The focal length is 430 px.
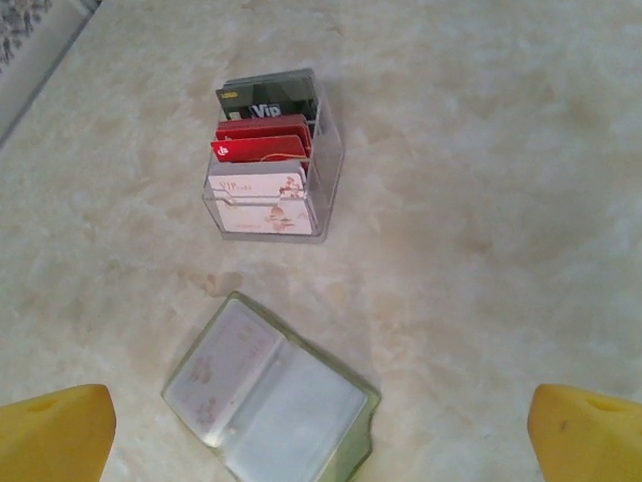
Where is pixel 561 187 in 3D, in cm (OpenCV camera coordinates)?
(17.4, -3.9, 30.5)

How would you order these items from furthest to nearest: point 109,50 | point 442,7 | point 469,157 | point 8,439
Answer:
point 109,50 > point 442,7 > point 469,157 > point 8,439

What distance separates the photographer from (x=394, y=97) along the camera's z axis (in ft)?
1.312

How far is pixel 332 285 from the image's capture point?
339 millimetres

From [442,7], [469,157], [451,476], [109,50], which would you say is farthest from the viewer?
[109,50]

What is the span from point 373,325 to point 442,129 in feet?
0.585

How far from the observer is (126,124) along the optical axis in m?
0.548

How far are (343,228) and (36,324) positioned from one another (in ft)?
1.147

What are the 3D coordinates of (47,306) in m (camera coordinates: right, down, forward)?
(-0.295, 0.071, 0.451)

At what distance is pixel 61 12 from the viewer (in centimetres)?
75.5

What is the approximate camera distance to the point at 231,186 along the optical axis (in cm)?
36.2

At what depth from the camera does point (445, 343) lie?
288 millimetres

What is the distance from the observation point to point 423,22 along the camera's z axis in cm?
43.0

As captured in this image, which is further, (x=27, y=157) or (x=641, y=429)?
(x=27, y=157)

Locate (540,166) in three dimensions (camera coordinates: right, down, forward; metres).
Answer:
(0.165, -0.056, 0.318)

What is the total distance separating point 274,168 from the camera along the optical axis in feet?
1.122

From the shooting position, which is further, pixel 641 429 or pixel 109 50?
pixel 109 50

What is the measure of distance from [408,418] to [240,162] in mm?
240

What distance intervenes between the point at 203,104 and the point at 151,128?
7.5cm

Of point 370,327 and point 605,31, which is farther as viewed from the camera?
point 605,31

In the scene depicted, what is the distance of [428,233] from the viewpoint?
328mm

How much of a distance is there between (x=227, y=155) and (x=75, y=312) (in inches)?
9.33
